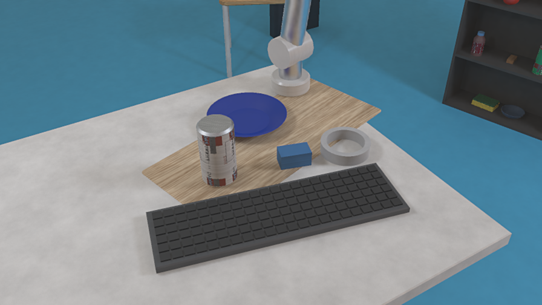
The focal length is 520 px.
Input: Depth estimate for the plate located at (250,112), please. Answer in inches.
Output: roughly 44.9 inches
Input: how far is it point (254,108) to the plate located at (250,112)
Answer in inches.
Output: roughly 0.8 inches
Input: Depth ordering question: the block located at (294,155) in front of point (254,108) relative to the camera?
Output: yes
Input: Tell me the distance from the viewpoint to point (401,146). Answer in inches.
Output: roughly 96.9 inches
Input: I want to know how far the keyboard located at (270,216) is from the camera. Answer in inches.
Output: roughly 34.3 inches
